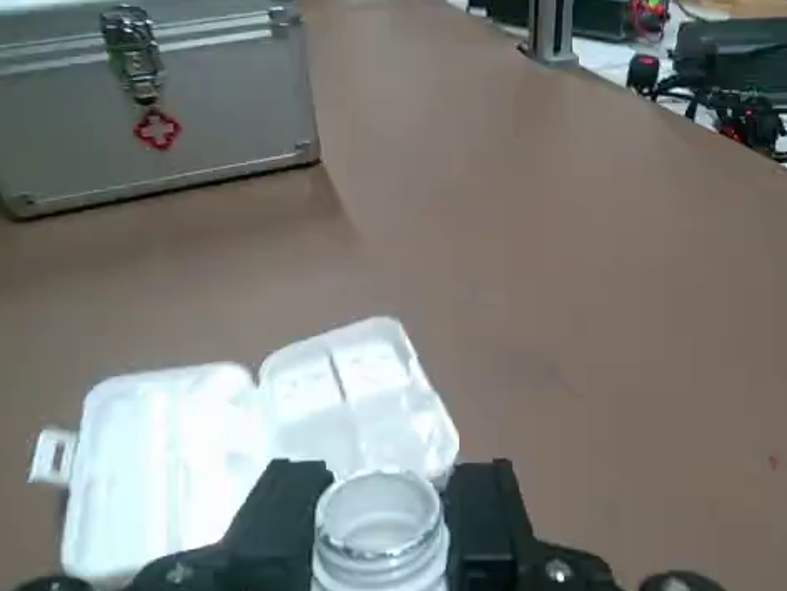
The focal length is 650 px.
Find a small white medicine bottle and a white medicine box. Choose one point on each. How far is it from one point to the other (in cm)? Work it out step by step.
Small white medicine bottle: at (378, 573), depth ≈ 11.4 cm
White medicine box: at (252, 427), depth ≈ 29.1 cm
Difference in the image plane ≈ 7.3 cm
Depth difference = 29.1 − 11.4 = 17.7 cm
Straight-line distance = √(difference in the image plane² + depth difference²) = √(7.3² + 17.7²) = 19.1 cm
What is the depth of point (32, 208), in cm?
49.1
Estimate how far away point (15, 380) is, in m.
0.346
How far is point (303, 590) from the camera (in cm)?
11.3
